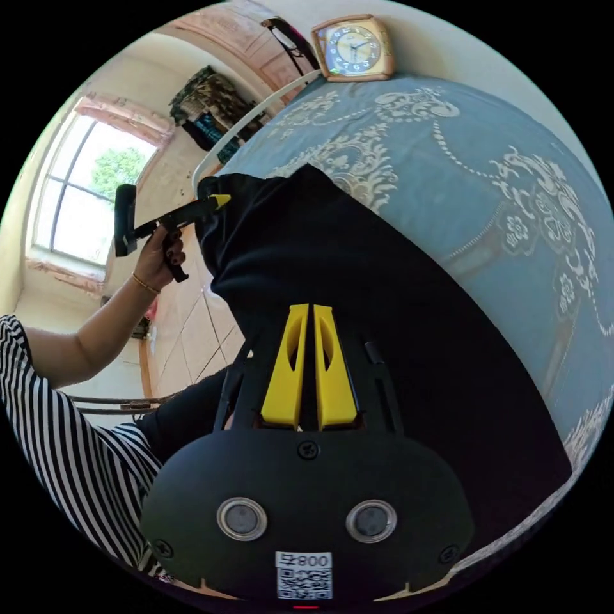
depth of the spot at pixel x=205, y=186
It's 0.355 meters away.
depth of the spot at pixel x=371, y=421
It's 0.057 meters away.
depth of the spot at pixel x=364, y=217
It's 0.207 meters away.
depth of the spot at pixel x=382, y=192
It's 0.221 meters away.
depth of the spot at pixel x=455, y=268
It's 0.161 meters away.
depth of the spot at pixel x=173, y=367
It's 1.665 meters away.
